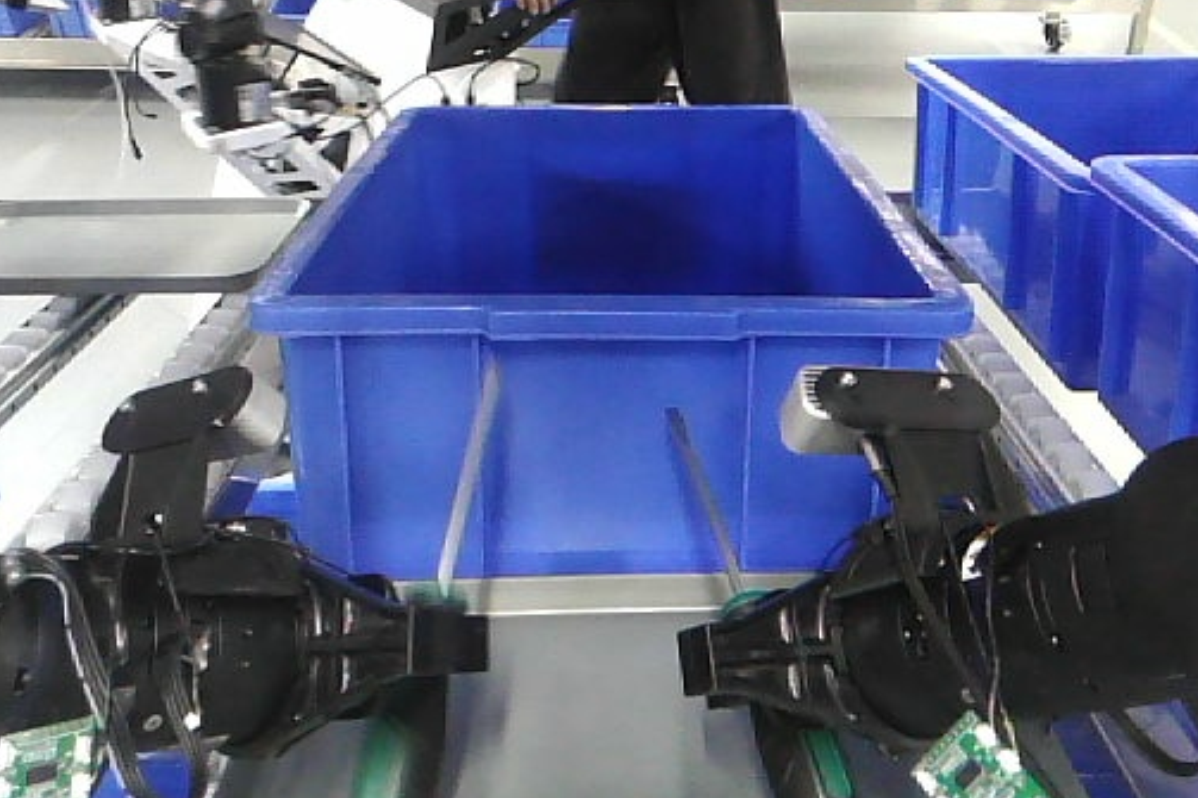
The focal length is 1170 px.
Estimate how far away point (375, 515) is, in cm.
60.8
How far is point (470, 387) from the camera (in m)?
0.587
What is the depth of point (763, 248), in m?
1.034
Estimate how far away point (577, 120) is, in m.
1.008
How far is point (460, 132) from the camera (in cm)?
100.4
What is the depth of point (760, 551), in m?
0.618
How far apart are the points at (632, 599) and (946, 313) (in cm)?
21.7
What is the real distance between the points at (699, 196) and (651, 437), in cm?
44.8
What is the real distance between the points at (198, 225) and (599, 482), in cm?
80.5
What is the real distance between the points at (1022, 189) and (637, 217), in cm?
32.2
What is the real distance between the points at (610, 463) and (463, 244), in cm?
46.0
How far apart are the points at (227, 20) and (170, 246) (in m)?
0.421
